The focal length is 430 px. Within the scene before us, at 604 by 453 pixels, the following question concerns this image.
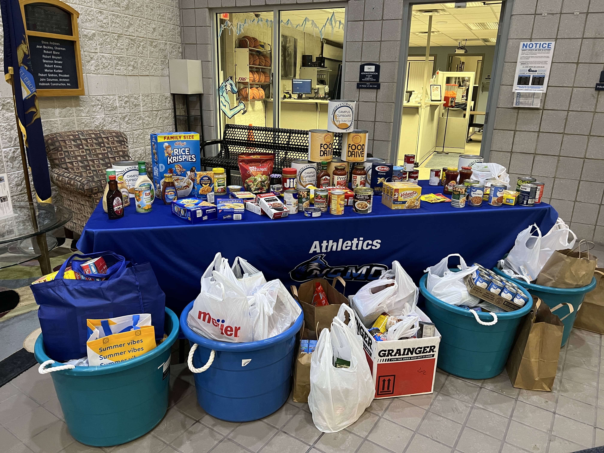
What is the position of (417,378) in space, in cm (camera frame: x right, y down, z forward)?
(58, 77, 215)

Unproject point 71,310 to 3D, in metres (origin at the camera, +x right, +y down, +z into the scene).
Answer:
(-0.89, 0.33, 1.65)

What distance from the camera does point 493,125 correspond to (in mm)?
4266

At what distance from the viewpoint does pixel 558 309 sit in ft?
8.03

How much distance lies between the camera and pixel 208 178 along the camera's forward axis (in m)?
2.54

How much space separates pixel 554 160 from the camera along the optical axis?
13.6 feet

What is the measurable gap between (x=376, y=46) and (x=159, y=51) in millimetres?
2540

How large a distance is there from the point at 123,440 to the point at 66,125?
3.28 meters

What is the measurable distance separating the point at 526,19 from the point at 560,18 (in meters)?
0.27

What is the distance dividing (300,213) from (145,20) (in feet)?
12.1

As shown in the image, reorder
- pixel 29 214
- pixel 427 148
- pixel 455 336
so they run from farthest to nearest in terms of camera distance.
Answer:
pixel 427 148, pixel 29 214, pixel 455 336

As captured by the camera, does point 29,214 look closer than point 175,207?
No

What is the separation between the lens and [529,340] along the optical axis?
84.6 inches

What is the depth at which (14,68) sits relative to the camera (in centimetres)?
297

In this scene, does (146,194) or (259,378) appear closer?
(259,378)

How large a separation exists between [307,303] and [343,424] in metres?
0.64

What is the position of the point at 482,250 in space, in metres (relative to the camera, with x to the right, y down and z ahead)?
(1.13, 0.15, 2.66)

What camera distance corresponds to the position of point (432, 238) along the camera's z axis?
2.53 meters

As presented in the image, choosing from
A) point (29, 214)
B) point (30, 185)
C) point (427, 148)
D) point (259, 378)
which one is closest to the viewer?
point (259, 378)

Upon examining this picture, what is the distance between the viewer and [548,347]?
2.15 metres

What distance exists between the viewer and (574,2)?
147 inches

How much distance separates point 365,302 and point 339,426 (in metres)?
0.62

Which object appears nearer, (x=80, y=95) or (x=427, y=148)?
(x=80, y=95)
